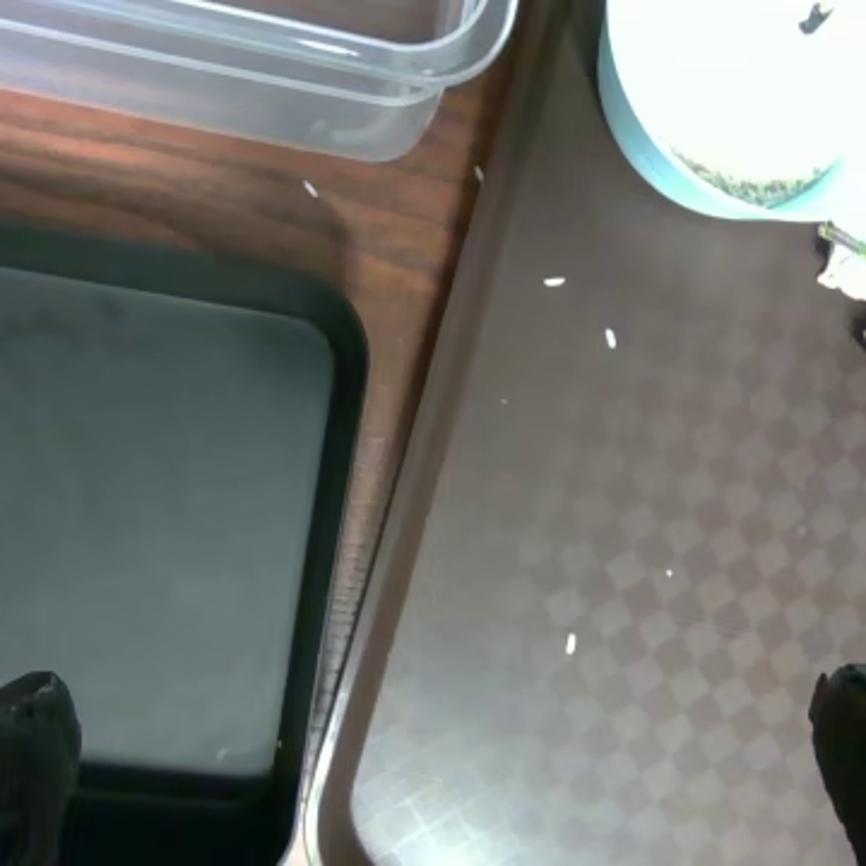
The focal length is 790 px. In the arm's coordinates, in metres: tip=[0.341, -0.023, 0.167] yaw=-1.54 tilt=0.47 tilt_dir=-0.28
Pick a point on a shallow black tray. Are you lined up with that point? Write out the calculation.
Shallow black tray: at (18, 419)
Going straight down, the gripper lands at: (366, 528)
Gap right in the image ≈ -0.113 m
Gap up in the image ≈ 0.036 m
Image right, in the arm's axes = (cos(yaw), sin(yaw)) = (cos(-1.54), sin(-1.54)) = (0.031, -1.000)
Image up, in the arm's axes = (-sin(yaw), cos(yaw)) = (1.000, 0.031)
Move = gap right × image right + gap up × image up = -0.113 × (0.031, -1.000) + 0.036 × (1.000, 0.031) = (0.032, 0.114) m
Goal = tip + move = (0.341, -0.023) + (0.032, 0.114) = (0.373, 0.091) m
Length of the move = √(0.032² + 0.114²) = 0.118 m
Lined up (within 0.02 m)? 0.118 ≥ 0.02, so no
